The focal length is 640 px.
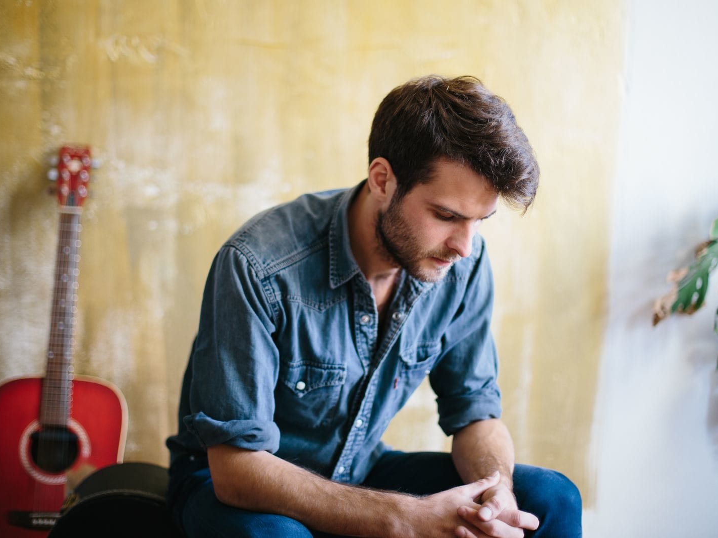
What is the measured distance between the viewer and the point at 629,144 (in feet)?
6.71

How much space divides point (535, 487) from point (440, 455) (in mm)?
242

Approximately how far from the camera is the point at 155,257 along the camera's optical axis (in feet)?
6.22

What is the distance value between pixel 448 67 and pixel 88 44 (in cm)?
107

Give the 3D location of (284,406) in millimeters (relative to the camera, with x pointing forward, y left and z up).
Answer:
(1272, 150, -277)

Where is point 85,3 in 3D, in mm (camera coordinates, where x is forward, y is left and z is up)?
(1804, 786, 763)

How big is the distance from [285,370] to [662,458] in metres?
1.56

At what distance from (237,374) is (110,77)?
1153 millimetres

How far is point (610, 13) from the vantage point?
2.00 m

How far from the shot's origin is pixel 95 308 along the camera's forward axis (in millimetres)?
1888

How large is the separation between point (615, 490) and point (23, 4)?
7.84ft

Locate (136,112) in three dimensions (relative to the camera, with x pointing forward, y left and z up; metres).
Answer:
(1.85, 0.65, 0.46)

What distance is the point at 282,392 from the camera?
4.12 ft

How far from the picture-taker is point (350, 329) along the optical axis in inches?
50.9

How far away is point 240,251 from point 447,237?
1.26 ft

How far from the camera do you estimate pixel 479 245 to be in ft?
4.74

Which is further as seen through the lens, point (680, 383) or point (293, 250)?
point (680, 383)

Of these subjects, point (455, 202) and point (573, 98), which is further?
point (573, 98)

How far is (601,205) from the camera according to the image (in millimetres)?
2060

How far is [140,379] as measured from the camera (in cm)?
193

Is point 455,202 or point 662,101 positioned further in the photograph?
point 662,101
